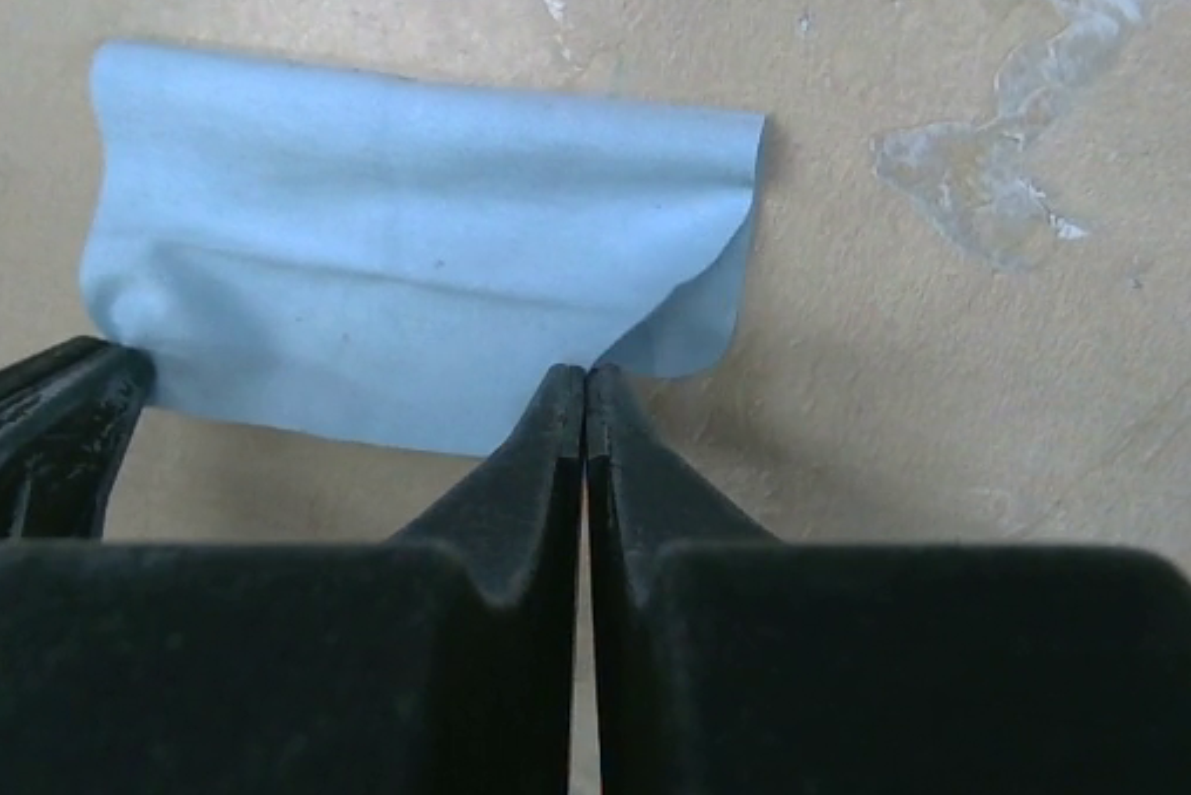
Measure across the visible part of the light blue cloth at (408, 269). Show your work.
True span ≈ 7.6 cm
Edge pixels: (388, 445), (429, 86)
Apparent span = √((429 - 388)² + (445 - 86)²) = 361 px
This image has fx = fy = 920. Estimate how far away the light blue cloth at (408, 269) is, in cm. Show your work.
Depth = focal length · true span / apparent span = 920 · 7.6 / 361 = 19.4 cm
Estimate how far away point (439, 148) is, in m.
0.181
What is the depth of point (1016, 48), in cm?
15.4
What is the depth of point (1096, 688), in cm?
3.1
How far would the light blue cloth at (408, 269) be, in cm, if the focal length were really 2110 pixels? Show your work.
Depth = focal length · true span / apparent span = 2110 · 7.6 / 361 = 44.4 cm
